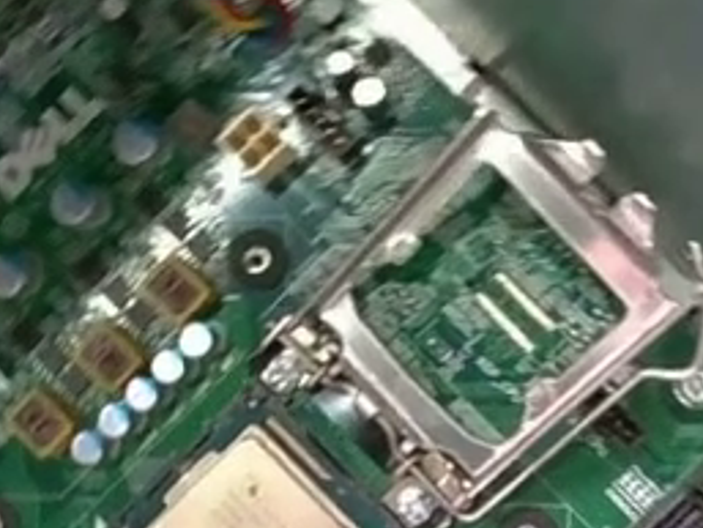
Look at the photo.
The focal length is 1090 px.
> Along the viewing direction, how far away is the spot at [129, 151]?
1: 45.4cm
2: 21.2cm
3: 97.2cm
2
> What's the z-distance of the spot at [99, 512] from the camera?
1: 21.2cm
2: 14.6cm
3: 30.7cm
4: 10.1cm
1
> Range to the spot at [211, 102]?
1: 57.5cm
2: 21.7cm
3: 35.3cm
2
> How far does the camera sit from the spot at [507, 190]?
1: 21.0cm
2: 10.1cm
1
